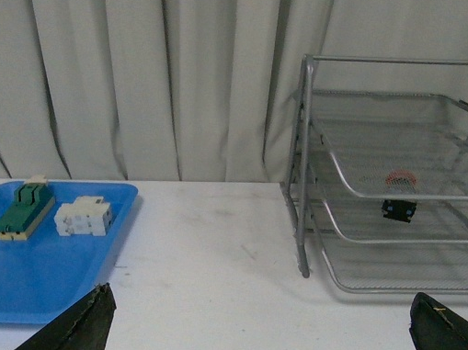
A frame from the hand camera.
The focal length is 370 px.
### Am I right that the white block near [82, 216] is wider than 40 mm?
yes

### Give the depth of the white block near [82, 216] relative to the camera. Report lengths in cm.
55.7 cm

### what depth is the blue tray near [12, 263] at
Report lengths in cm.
51.7 cm

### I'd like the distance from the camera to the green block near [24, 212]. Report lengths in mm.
575 mm

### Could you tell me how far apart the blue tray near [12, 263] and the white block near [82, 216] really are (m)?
0.115 m

